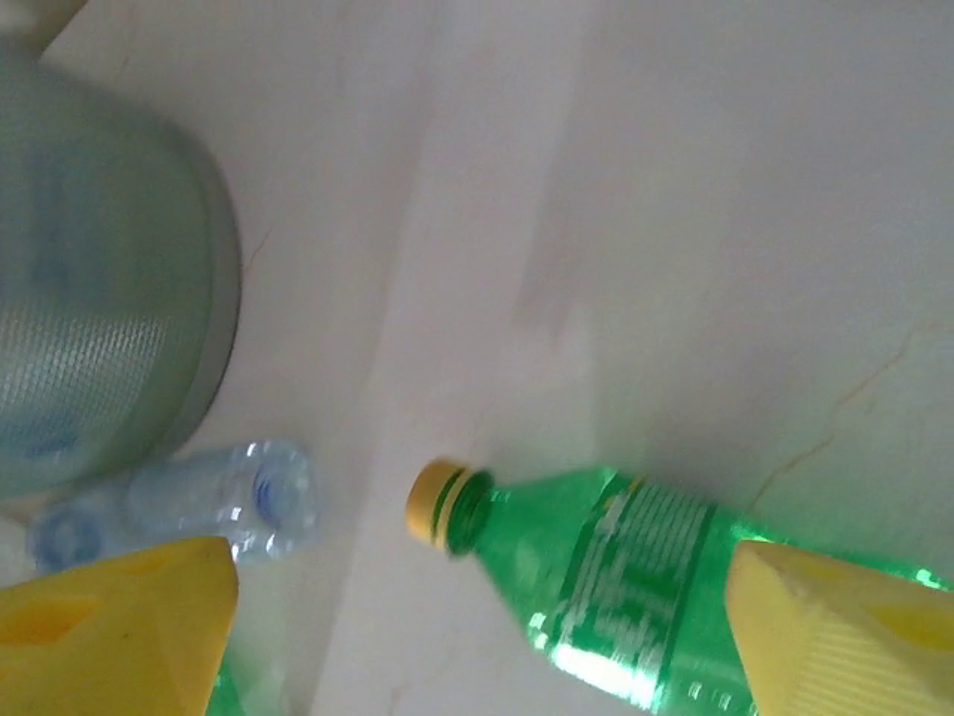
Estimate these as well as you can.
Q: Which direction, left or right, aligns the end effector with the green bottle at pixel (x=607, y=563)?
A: right
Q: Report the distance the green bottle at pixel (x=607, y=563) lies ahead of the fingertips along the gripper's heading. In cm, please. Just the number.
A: 4.5
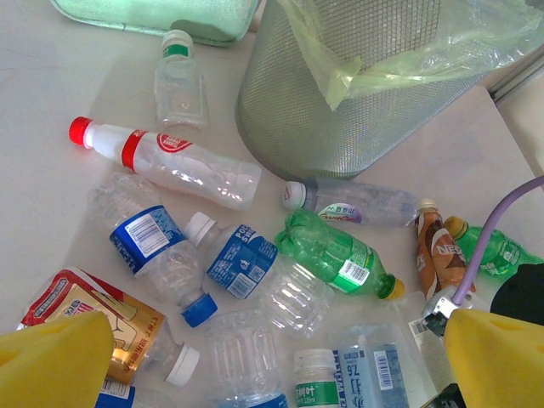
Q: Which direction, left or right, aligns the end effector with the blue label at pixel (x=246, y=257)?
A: left
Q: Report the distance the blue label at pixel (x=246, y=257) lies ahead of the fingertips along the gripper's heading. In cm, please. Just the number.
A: 18.6
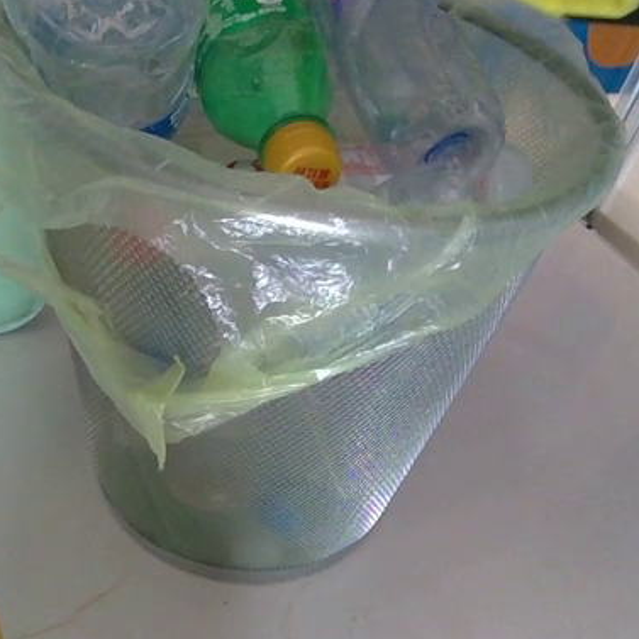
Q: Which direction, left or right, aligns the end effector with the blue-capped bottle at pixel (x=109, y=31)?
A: left
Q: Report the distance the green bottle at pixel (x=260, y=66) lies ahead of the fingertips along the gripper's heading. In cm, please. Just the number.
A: 22.7
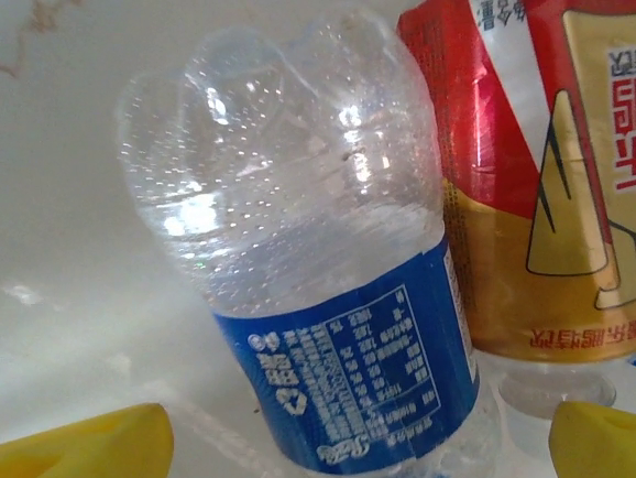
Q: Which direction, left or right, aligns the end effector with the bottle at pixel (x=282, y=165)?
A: left
